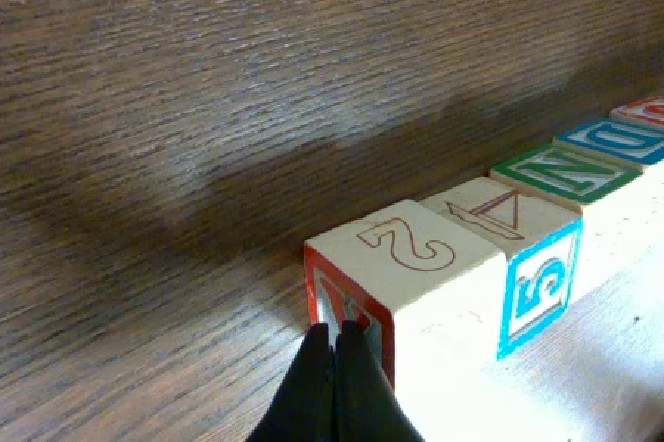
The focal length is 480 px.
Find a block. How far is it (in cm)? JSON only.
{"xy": [533, 227], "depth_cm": 10.9}
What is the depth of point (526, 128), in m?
0.14
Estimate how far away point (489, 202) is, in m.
0.12
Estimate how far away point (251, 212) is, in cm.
9.5
